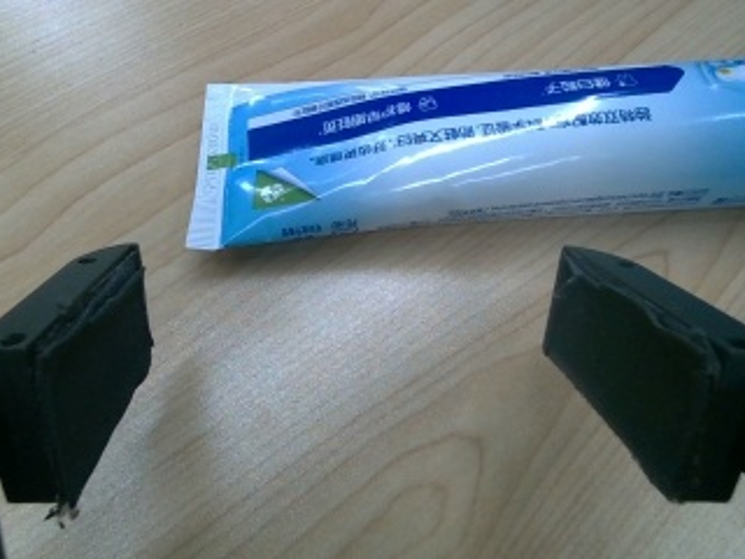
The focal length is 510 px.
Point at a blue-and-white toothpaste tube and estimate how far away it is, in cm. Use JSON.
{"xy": [336, 157], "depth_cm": 12.8}
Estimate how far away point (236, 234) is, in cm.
12.6
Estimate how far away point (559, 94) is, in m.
0.123
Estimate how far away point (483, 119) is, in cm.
12.3
